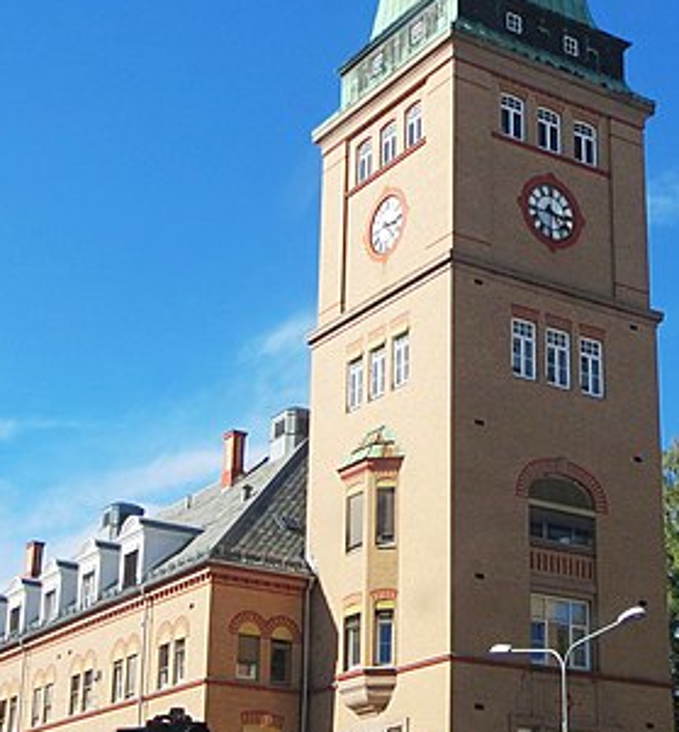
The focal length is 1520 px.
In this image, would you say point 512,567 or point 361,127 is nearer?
point 512,567

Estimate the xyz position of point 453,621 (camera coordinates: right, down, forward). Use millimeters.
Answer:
(2952, 6619, 39515)

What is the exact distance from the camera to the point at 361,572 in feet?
141

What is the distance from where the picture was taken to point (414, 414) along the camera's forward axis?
4318cm

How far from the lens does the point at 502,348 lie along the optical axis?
43.4 m

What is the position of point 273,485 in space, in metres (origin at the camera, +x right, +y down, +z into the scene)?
(-2.14, 3.88, 49.48)

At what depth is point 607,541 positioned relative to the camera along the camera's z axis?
43.8 metres

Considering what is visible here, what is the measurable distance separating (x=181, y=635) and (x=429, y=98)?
17681 millimetres

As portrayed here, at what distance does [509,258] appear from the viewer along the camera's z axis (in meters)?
44.8

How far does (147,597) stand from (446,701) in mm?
12180

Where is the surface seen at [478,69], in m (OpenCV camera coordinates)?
(4.06, -8.75, 45.79)

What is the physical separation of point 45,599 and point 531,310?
23.1 metres

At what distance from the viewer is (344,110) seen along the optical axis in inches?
1982

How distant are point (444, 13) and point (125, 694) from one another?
2313 cm

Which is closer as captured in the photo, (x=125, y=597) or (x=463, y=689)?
(x=463, y=689)

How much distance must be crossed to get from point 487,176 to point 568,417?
7377 mm

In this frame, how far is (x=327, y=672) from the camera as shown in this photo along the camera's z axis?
43736 millimetres

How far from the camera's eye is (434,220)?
44.6m

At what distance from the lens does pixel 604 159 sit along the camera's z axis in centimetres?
4831

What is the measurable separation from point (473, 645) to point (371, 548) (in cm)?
448
